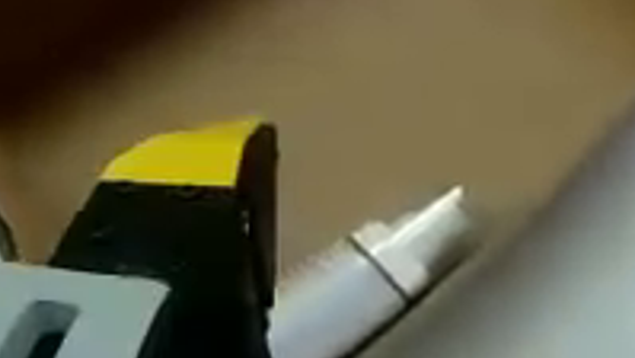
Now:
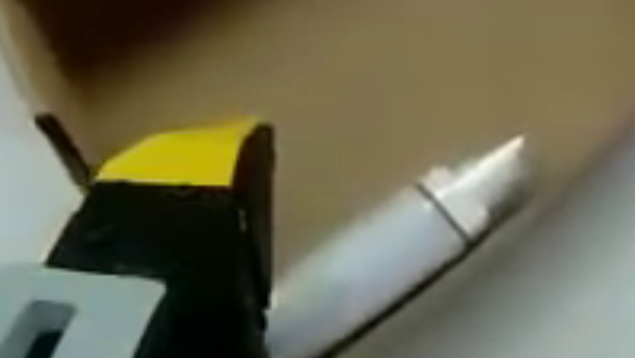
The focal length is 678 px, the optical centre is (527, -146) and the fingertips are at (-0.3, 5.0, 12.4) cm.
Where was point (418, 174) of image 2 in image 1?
[352, 229]
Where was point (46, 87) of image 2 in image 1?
out of view
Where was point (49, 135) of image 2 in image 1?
out of view
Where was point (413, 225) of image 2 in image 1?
[348, 282]
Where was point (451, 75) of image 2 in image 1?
[388, 123]
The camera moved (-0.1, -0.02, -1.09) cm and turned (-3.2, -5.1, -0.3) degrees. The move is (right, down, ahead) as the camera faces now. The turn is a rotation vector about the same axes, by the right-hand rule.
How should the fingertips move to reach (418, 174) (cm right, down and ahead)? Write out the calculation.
Match in image 1: (352, 229)
Lens distortion: too large to triangulate
Depth by eye ~ 22.4 cm
Right of the camera ~ -4.0 cm
Down from the camera ~ 11.6 cm
From the fingertips = (right, down, depth) - fingertips = (-4.0, 11.6, 22.4) - (-0.3, 5.0, 12.4) = (-3.7, 6.6, 10.0) cm
Would the fingertips close on that exact spot? no
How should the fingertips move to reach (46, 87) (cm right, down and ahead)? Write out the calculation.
Match in image 1: out of view, so can't triangulate
Depth by eye ~ 14.1 cm
Right of the camera ~ -13.0 cm
Down from the camera ~ 6.3 cm
From the fingertips = (right, down, depth) - fingertips = (-13.0, 6.3, 14.1) - (-0.3, 5.0, 12.4) = (-12.7, 1.3, 1.7) cm
Would the fingertips close on that exact spot? no
